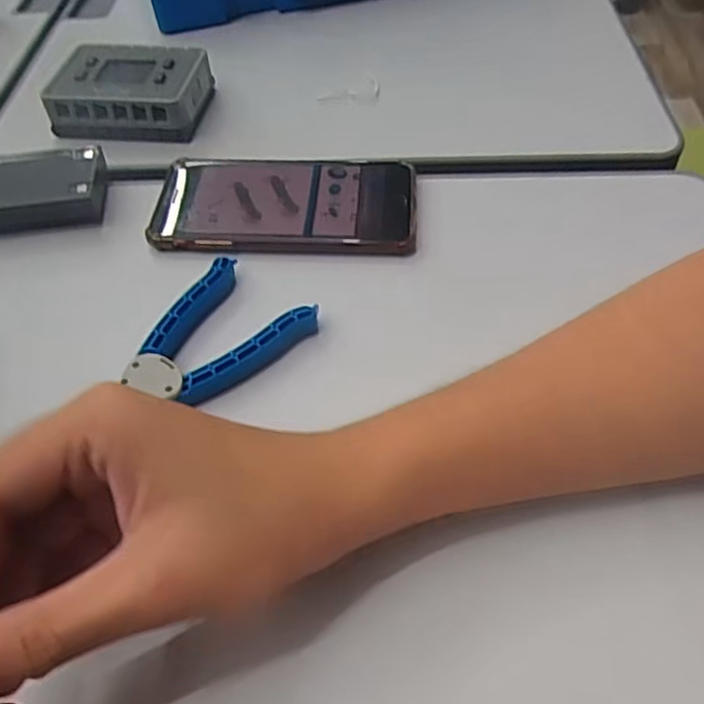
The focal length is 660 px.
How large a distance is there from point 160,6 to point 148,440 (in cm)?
47.2

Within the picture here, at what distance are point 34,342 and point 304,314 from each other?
154 millimetres

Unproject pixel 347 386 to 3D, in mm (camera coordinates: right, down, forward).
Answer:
(-2, 18, 348)

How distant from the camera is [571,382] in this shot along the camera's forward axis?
0.251 m

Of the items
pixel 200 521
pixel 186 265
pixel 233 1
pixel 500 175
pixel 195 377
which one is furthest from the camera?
pixel 233 1

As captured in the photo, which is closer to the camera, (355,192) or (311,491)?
(311,491)

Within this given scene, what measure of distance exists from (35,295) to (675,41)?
72.57 inches

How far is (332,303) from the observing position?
36.2 cm

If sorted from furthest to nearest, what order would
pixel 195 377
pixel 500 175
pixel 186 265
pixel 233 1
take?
1. pixel 233 1
2. pixel 500 175
3. pixel 186 265
4. pixel 195 377

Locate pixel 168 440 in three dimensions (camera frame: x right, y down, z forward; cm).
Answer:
(-6.0, 2.9, 21.4)

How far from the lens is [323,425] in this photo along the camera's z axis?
1.119ft

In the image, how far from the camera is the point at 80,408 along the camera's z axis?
0.214 metres

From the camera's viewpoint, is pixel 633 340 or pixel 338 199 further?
pixel 338 199

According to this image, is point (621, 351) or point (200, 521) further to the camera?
point (621, 351)

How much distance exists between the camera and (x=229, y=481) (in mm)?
216

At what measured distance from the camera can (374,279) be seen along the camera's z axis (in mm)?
373

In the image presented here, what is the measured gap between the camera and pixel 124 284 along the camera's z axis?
1.260 feet

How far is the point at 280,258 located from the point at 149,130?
0.159 meters

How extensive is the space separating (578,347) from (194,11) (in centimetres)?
47.0

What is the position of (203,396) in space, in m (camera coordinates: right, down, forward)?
(-0.072, 0.021, 0.317)

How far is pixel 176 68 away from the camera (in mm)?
462

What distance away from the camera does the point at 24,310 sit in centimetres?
37.5

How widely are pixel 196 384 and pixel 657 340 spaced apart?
204 millimetres
